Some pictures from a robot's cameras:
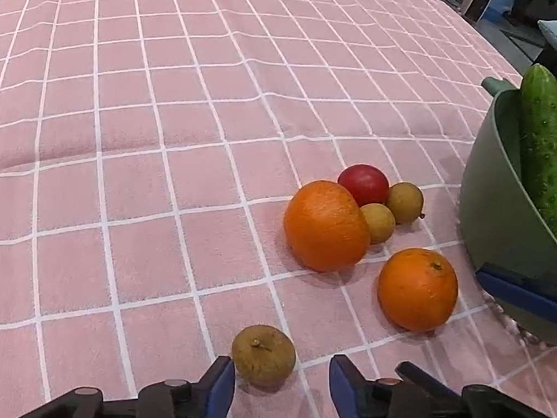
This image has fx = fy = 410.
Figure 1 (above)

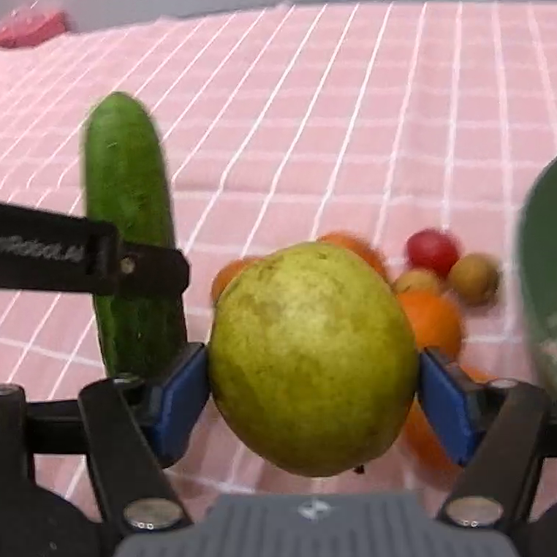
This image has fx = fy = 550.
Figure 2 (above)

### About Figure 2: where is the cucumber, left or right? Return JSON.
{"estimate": "left"}

